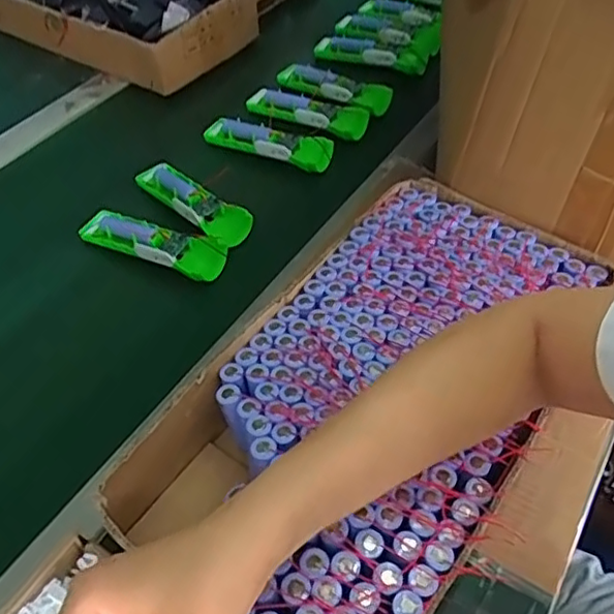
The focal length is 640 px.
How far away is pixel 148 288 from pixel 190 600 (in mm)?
430

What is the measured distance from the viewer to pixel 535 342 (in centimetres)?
37.6

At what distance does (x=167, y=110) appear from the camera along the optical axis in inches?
31.92

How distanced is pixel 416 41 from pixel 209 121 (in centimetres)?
29.8

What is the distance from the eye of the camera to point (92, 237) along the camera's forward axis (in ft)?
2.187

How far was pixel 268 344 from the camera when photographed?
1.646ft

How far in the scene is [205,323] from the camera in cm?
67.4

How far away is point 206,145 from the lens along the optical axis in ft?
2.506

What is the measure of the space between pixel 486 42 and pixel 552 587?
0.411 meters

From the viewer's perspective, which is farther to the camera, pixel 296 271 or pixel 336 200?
pixel 336 200

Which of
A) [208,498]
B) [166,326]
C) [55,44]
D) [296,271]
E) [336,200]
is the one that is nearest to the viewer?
[208,498]

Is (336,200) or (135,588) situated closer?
(135,588)

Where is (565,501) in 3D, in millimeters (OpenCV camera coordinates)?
(204, 153, 504)

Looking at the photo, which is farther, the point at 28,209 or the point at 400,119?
the point at 400,119

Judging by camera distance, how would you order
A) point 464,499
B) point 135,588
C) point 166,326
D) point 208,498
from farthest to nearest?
point 166,326 → point 208,498 → point 464,499 → point 135,588

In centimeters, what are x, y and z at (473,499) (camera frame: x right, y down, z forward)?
(10.9, 12.6, 41.9)

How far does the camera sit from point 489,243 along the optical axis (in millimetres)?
567

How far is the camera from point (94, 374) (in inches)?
28.56

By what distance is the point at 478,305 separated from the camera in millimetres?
526

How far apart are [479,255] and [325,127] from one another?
294mm

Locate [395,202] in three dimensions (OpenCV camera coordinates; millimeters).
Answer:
(83, -98, 599)

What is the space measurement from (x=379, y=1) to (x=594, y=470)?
69.6cm

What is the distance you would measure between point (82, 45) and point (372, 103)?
0.387m
